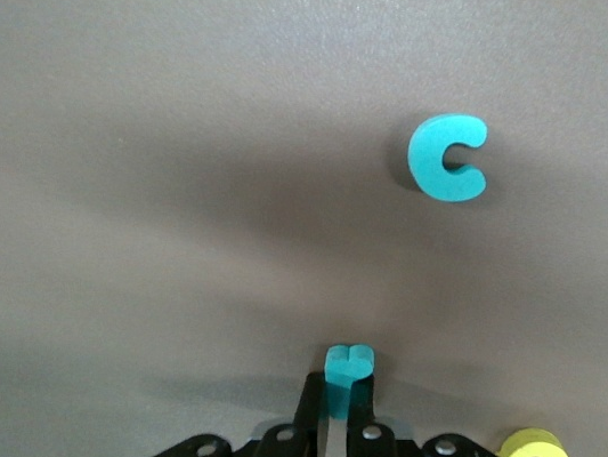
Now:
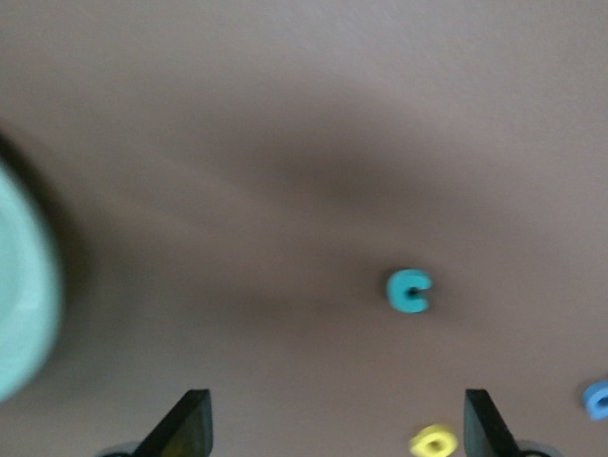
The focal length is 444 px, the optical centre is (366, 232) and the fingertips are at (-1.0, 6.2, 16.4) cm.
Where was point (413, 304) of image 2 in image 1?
[460, 184]
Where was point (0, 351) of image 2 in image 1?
out of view
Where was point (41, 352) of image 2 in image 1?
out of view
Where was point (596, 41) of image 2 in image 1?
out of view
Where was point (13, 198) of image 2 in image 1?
out of view
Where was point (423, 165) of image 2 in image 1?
out of view
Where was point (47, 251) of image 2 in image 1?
out of view
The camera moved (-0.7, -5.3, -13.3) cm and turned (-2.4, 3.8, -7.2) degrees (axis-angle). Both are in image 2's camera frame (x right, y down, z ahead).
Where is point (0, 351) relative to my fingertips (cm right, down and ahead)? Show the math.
Same point in image 1: out of view, so can't triangulate
Depth ≈ 24.9 cm
Right of the camera ≈ -20.8 cm
Down from the camera ≈ 6.7 cm
Offset = (right, down, depth) − fingertips = (-20.8, 6.7, 24.9) − (-1.0, 6.2, 16.4) = (-19.8, 0.5, 8.5) cm
If I closed now, would that point be between the fingertips? no
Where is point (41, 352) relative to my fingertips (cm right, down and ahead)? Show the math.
Same point in image 1: out of view, so can't triangulate
Depth ≈ 23.6 cm
Right of the camera ≈ -17.5 cm
Down from the camera ≈ 6.5 cm
Offset = (right, down, depth) − fingertips = (-17.5, 6.5, 23.6) − (-1.0, 6.2, 16.4) = (-16.5, 0.3, 7.2) cm
If I closed now, would that point be between the fingertips? no
